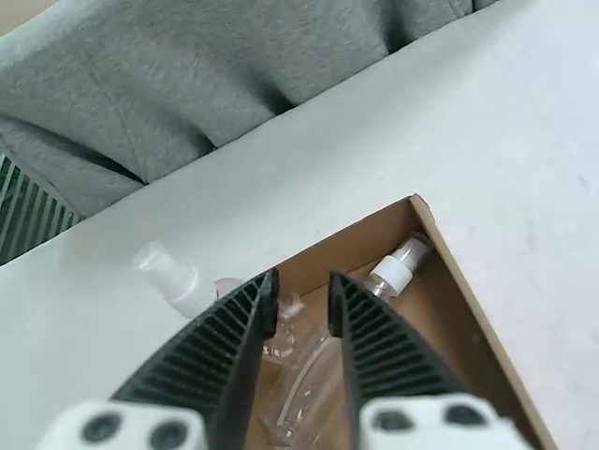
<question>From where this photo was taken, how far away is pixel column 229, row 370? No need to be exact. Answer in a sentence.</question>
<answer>That's 95 mm.</answer>
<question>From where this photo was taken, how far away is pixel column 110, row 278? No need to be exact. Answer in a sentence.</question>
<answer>That's 506 mm.</answer>
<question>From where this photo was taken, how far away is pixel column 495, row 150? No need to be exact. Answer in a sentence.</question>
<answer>That's 356 mm.</answer>
